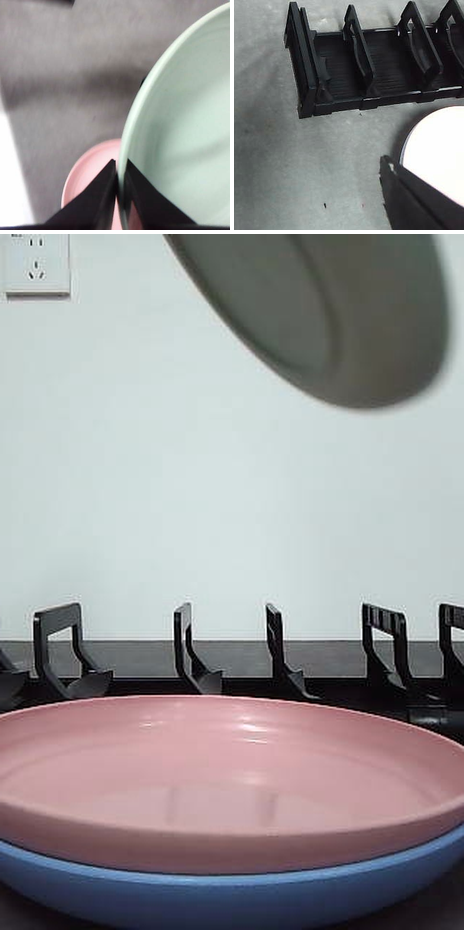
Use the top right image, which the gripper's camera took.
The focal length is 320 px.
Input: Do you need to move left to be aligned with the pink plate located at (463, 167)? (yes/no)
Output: no
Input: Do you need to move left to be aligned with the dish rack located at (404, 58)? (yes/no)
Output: no
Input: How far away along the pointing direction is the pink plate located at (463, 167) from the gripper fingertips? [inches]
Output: 9.0 in in the pointing direction.
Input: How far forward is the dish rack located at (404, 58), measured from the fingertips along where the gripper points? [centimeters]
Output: Looks like 33.0 cm.
